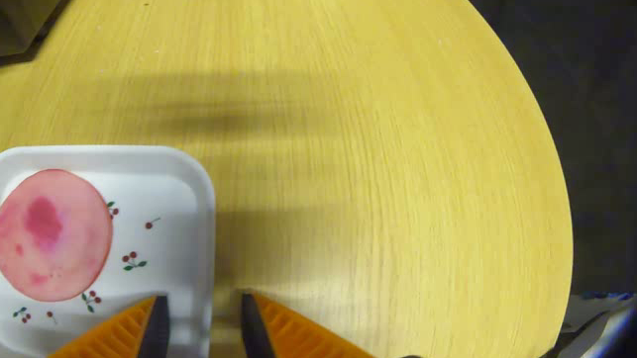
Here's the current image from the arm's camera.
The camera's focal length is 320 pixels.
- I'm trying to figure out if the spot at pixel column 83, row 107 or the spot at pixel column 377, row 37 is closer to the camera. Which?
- The closer one is the spot at pixel column 83, row 107.
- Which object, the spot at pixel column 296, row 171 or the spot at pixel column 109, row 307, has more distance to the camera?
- I'd go with the spot at pixel column 296, row 171.
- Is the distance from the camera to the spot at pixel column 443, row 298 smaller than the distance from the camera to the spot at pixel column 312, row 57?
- Yes.
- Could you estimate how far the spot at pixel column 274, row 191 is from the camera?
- Depth: 18.4 cm.
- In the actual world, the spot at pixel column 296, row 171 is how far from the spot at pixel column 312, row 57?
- About 10.6 cm, straight-line.
